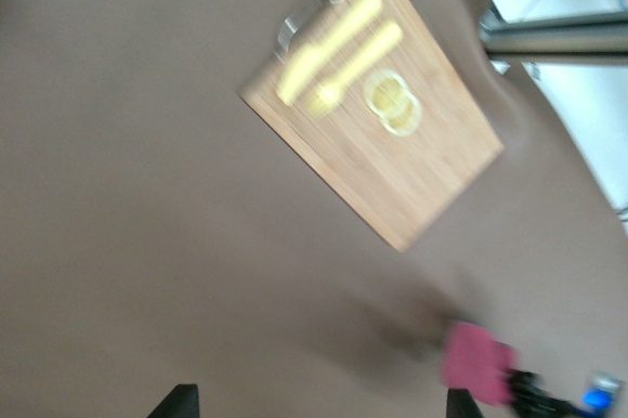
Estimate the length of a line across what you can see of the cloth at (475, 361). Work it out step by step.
Physical size ≈ 11.6 cm
Opposite edges: (445, 348), (508, 376)
Size in the image = √((508 - 445)² + (376 - 348)²) = 69 px
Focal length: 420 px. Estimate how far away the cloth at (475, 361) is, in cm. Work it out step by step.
Distance = focal length · physical size / size in the image = 420 · 11.6 / 69 = 70.6 cm
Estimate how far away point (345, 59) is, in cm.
53.8
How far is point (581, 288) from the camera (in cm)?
89.9
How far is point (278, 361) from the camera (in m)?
0.709
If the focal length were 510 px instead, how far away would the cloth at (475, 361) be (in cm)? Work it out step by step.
Distance = focal length · physical size / size in the image = 510 · 11.6 / 69 = 85.7 cm
